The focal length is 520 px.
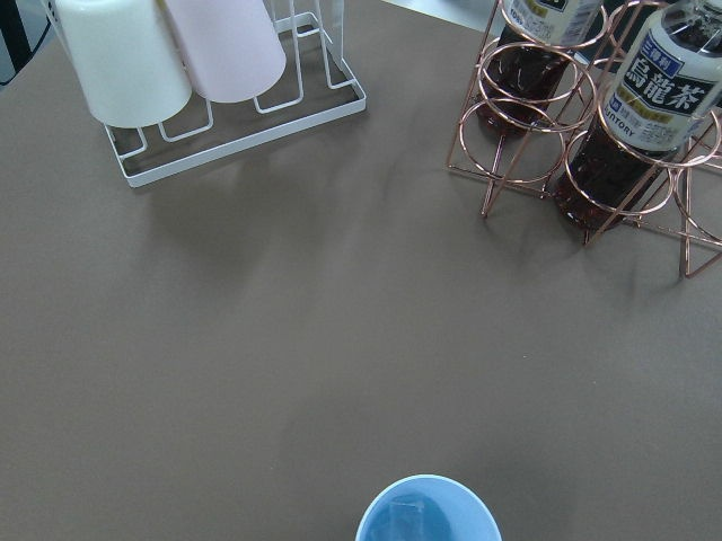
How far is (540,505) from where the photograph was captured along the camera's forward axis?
1.159ft

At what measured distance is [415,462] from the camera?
0.361 metres

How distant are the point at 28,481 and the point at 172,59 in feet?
0.980

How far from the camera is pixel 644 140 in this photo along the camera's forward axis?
0.349 meters

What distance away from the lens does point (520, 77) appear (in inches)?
16.81

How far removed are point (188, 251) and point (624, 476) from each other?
364mm

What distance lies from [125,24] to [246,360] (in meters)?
0.236

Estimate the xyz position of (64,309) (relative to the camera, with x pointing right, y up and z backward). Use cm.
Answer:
(-22.5, -2.7, -39.8)

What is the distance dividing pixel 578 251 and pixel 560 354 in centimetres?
9.5

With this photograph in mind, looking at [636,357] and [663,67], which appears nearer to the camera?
[663,67]

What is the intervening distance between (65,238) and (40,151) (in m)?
0.097

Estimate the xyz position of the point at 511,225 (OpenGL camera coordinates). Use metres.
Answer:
(0.129, 0.041, -0.450)

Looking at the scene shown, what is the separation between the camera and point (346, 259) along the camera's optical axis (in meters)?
0.428

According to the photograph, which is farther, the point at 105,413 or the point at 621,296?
the point at 621,296

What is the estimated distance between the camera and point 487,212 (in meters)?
0.452

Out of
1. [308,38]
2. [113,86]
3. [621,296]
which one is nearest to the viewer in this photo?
[113,86]

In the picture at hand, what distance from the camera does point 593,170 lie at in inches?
15.57

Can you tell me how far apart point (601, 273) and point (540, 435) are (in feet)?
0.488

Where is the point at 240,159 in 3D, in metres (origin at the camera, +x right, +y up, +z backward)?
(-0.107, 0.102, -0.467)

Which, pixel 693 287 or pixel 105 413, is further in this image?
pixel 693 287

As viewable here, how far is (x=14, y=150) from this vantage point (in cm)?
45.9

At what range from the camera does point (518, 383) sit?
38.9 cm

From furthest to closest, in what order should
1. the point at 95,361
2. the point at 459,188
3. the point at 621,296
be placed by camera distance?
1. the point at 459,188
2. the point at 621,296
3. the point at 95,361
